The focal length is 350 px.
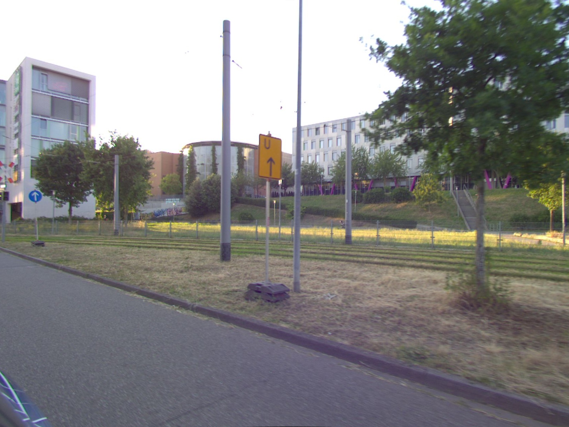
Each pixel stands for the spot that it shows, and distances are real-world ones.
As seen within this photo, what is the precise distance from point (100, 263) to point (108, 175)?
2501 centimetres

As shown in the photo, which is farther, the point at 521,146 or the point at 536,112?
the point at 521,146

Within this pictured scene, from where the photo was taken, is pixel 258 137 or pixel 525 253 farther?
pixel 525 253

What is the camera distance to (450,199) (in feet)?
185

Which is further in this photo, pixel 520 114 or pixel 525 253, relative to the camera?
pixel 525 253

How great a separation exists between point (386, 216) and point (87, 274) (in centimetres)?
5271

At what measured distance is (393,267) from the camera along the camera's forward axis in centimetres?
940

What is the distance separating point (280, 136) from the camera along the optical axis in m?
6.28

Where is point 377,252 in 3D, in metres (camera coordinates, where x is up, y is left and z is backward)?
(-1.48, -3.59, -13.62)

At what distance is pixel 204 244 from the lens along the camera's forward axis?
63.5 ft

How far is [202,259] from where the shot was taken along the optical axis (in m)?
11.8

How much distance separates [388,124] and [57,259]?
43.8ft

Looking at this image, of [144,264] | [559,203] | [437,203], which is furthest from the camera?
[437,203]

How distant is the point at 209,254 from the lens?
1322cm

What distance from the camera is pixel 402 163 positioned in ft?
237

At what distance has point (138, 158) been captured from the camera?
34992 mm

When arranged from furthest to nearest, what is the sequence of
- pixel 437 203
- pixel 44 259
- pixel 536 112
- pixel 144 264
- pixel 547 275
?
pixel 437 203 → pixel 44 259 → pixel 144 264 → pixel 547 275 → pixel 536 112

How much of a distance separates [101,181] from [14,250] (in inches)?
684

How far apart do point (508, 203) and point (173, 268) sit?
5350 centimetres

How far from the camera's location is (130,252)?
48.5ft

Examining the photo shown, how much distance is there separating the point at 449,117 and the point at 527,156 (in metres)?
1.86

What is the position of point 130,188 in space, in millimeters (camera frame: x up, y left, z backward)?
(2438, 15208, -35380)

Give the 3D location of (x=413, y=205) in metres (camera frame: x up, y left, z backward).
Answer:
(1.36, -21.27, -58.16)
